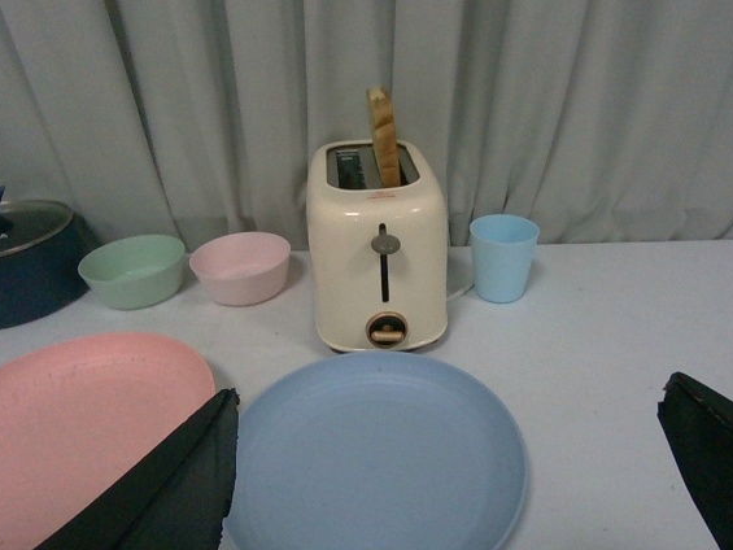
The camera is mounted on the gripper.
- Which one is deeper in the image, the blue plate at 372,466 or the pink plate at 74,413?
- The pink plate, by depth.
